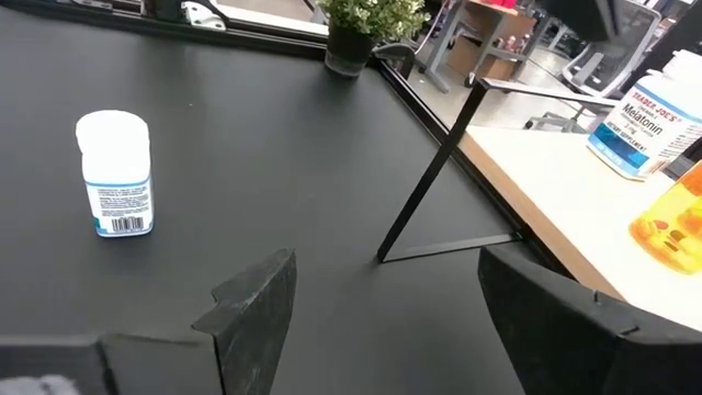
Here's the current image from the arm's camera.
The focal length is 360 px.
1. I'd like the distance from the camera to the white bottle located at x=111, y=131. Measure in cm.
approximately 22.5 cm
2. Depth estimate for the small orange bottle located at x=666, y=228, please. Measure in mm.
approximately 191 mm
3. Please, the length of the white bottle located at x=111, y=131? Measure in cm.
approximately 9.1 cm
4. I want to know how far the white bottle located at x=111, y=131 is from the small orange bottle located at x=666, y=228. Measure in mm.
approximately 332 mm
